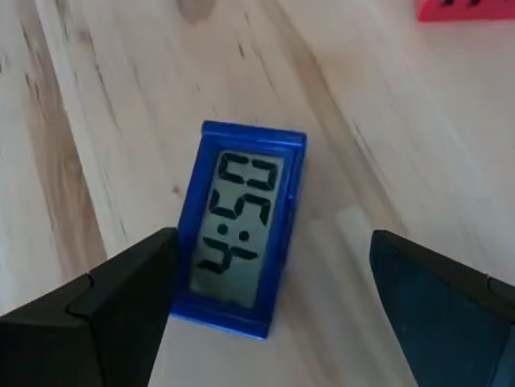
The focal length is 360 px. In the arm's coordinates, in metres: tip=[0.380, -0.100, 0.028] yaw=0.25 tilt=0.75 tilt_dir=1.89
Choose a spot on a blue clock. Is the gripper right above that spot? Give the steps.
Blue clock: pixel (239, 229)
Spot straight below the gripper: (274, 252)
Offset right in the image ≈ -0.011 m
Offset up in the image ≈ 0.007 m
Image right, in the arm's axes = (cos(yaw), sin(yaw)) = (cos(0.25), sin(0.25)) = (0.969, 0.247)
Image up, in the arm's axes = (-sin(yaw), cos(yaw)) = (-0.247, 0.969)
Move = offset right × image right + offset up × image up = -0.011 × (0.969, 0.247) + 0.007 × (-0.247, 0.969) = (-0.012, 0.004) m
Goal = tip + move = (0.380, -0.100) + (-0.012, 0.004) = (0.368, -0.096) m
Distance to move = √((-0.012)² + 0.004²) = 0.013 m
Lined up (within 0.02 m)? 0.013 < 0.02, so yes
